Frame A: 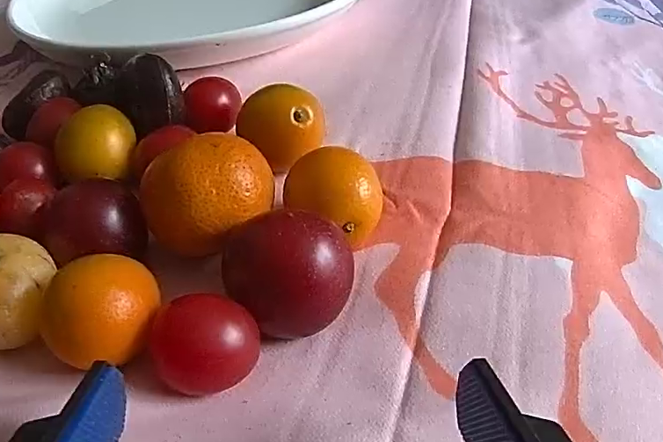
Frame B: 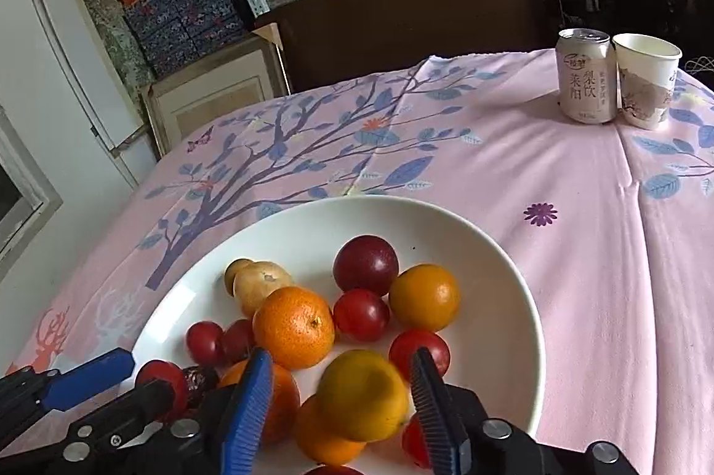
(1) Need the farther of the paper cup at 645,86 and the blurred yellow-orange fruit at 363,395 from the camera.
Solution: The farther one is the paper cup.
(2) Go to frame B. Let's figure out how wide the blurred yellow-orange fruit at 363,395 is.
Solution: The blurred yellow-orange fruit at 363,395: about 38 mm.
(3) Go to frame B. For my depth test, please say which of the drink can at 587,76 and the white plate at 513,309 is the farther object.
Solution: The drink can lies farther out.
